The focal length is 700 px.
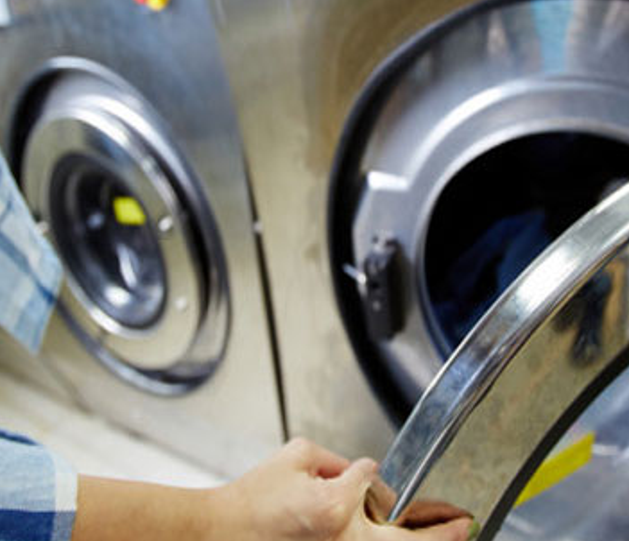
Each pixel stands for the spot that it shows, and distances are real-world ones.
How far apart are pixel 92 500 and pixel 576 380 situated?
284 mm

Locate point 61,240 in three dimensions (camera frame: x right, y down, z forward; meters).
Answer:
(-0.47, -0.06, 1.35)

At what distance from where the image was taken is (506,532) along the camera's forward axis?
2.81 feet

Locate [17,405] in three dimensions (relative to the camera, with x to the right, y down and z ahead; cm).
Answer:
(-70, 31, 175)

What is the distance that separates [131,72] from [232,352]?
0.45m

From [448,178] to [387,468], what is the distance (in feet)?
1.25

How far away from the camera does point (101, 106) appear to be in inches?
42.8

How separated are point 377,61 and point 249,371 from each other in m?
0.58

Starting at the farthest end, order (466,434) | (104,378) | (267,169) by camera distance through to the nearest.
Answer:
1. (104,378)
2. (267,169)
3. (466,434)

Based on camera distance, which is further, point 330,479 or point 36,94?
point 36,94

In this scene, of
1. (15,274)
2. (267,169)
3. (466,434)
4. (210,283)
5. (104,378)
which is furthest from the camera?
(104,378)

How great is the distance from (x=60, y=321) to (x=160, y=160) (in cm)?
57

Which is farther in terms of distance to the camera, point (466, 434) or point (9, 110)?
point (9, 110)

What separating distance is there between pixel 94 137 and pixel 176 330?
340 millimetres

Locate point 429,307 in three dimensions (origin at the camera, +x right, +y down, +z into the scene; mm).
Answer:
(133, 41, 811)

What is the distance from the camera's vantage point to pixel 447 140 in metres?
0.70

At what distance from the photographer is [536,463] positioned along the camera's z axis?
1.49ft

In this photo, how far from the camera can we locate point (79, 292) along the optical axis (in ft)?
4.46

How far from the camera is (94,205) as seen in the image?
140 centimetres

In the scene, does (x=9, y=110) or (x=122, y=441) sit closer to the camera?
(x=9, y=110)

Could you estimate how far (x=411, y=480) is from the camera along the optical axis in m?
0.40

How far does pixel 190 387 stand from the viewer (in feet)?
4.17

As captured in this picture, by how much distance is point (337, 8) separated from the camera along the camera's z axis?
708 millimetres
